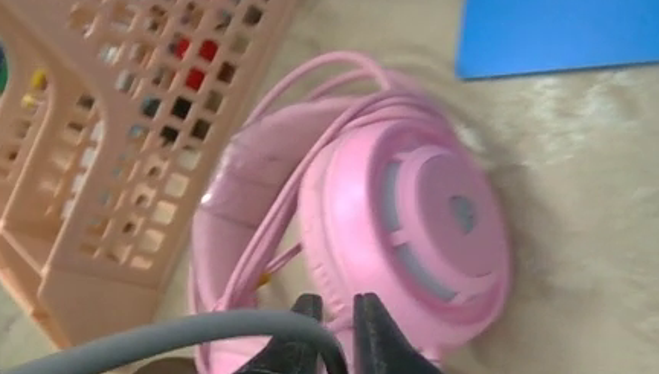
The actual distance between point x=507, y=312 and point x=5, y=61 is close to 46 centimetres.
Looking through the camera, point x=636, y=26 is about 31 centimetres away.
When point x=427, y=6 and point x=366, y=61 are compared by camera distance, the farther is point x=427, y=6.
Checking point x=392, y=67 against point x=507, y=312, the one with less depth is point x=507, y=312.
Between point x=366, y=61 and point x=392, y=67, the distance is 6 centimetres.
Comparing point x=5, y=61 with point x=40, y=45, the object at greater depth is point x=5, y=61.
